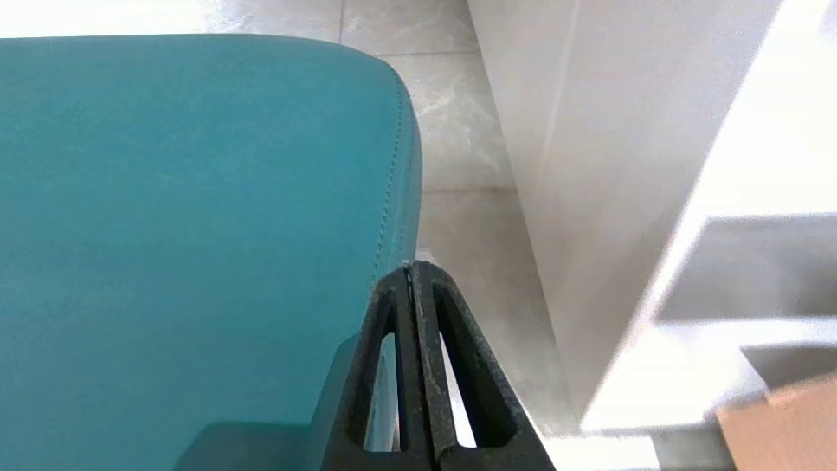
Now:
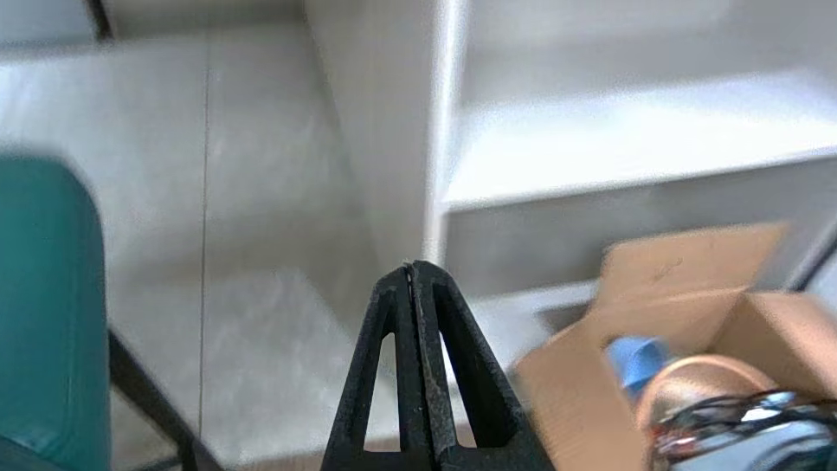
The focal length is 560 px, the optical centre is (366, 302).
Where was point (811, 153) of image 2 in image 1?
out of view
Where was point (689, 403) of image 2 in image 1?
out of view
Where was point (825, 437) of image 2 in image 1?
out of view
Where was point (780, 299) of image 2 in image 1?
out of view
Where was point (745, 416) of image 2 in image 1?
out of view
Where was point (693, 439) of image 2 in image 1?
out of view
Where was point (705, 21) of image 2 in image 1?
out of view
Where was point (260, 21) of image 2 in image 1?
out of view
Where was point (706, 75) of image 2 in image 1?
out of view
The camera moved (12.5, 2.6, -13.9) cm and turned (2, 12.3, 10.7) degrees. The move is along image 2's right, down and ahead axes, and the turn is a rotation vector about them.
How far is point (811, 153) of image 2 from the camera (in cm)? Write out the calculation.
Match in image 1: out of view, so can't triangulate
Estimated depth ≈ 64.5 cm
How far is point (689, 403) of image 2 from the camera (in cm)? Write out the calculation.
Match in image 1: out of view, so can't triangulate
Estimated depth ≈ 80.2 cm
